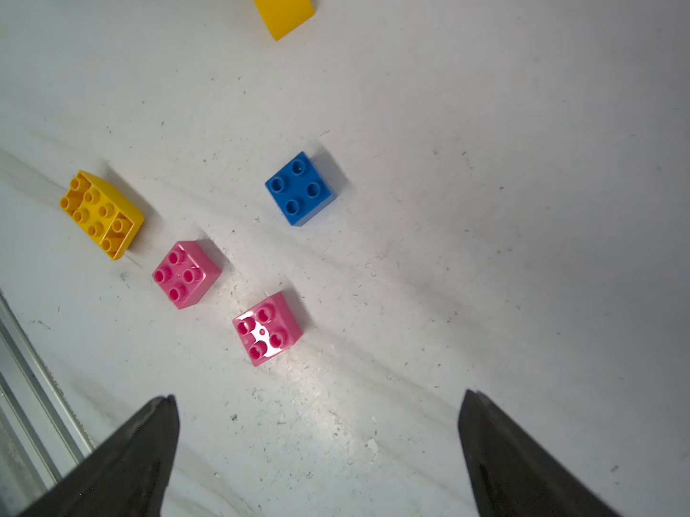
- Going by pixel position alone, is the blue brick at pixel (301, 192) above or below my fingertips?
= above
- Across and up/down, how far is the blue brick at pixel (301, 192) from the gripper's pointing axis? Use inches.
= 0.4 to the left, 0.8 up
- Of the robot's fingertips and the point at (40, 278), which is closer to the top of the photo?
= the point at (40, 278)
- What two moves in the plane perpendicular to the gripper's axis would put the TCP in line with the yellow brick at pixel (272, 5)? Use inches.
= 1.1 to the left, 4.6 up
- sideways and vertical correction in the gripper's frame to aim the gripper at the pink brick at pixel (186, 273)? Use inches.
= 3.4 to the left, 1.1 down
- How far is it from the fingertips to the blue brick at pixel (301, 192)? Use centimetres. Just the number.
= 12.4
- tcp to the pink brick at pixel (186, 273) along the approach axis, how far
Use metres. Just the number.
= 0.114
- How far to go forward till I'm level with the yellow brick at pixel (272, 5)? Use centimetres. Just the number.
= 18.1
